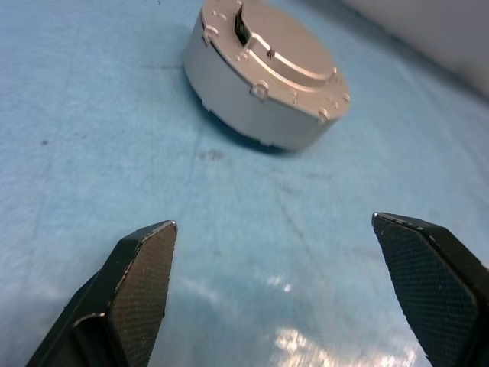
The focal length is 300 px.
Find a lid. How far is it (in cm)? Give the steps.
Position in the image: (284, 47)
Endpoints: (194, 25), (333, 122)
Size in the image = √((333 - 194)² + (122 - 25)²) = 169 px
Actual size ≈ 9.1 cm
Depth = focal length × actual size / size in the image = 300 × 9.1 / 169 = 16.2 cm
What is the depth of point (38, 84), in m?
0.132
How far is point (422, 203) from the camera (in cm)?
25.4
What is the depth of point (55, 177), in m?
0.114
